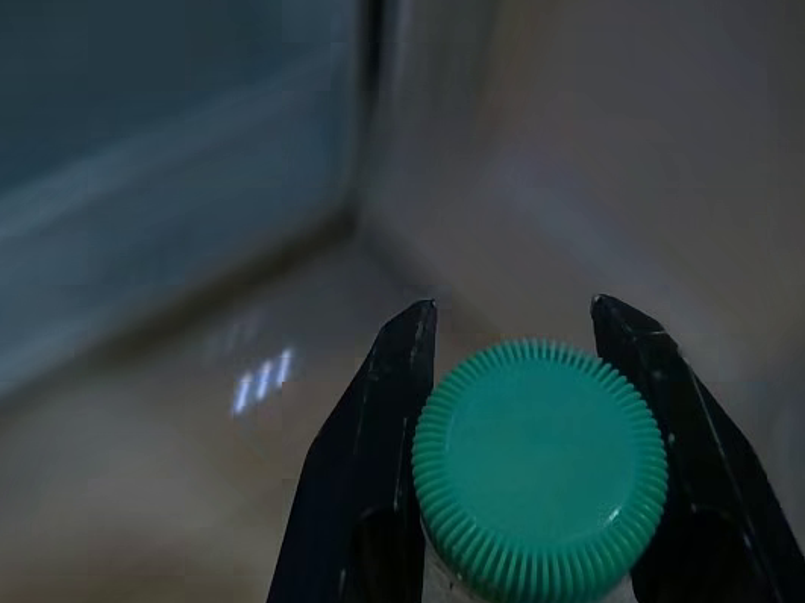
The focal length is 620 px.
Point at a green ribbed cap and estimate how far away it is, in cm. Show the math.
Location: (541, 473)
Endpoints: (420, 505), (661, 445)
Apparent size = √((661 - 420)² + (505 - 445)²) = 248 px
Actual size ≈ 2.8 cm
Depth = focal length · actual size / apparent size = 620 · 2.8 / 248 = 7.0 cm
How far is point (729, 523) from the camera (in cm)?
6.6
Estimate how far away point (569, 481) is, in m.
0.07
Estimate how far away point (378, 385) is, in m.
0.08
